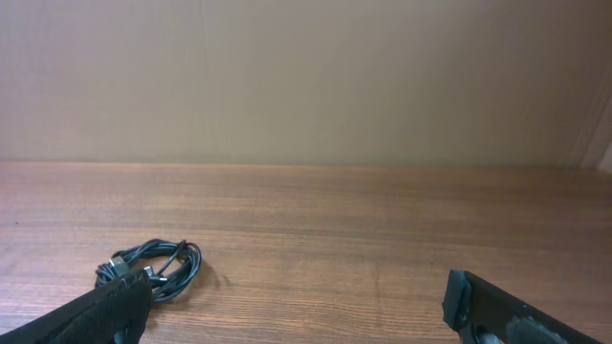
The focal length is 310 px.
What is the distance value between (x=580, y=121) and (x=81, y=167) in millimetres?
988

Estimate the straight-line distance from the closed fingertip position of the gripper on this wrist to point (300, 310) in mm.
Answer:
241

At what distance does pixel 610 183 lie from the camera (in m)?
0.538

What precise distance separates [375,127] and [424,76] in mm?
125

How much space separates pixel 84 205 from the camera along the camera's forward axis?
19.83 inches

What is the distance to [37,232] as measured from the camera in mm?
440

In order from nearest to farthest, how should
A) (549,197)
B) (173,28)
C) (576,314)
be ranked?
(576,314) < (549,197) < (173,28)

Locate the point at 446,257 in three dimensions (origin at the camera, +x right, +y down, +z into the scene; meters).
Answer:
(0.175, 0.105, 0.377)

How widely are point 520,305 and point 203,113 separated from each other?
62.1cm

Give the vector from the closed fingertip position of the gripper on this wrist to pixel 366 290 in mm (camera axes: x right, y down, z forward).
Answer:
(69, 93, 239)

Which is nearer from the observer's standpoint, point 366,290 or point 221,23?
point 366,290

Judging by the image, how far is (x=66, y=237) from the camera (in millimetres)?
427

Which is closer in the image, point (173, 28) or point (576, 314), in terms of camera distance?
point (576, 314)

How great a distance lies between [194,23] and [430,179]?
510mm

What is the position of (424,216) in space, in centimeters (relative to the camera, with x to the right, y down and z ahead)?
(18.0, 6.7, 45.9)

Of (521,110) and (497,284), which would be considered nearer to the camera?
(497,284)

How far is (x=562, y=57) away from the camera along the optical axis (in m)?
0.530

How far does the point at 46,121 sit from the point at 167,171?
0.965 ft

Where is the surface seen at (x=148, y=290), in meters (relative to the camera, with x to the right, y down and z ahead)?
(-0.047, 0.036, 0.094)

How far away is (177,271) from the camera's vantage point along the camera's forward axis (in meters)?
0.333

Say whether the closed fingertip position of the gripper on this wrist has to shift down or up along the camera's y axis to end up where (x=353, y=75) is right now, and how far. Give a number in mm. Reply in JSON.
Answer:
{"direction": "up", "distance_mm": 212}

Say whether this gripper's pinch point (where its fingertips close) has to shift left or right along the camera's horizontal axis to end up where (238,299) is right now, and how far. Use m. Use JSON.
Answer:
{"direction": "left", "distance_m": 0.067}

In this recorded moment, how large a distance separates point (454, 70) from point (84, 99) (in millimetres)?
719

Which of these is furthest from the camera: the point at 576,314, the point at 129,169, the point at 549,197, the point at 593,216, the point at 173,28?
the point at 129,169

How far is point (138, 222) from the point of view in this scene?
0.457 meters

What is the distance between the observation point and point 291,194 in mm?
527

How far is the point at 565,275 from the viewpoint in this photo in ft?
1.133
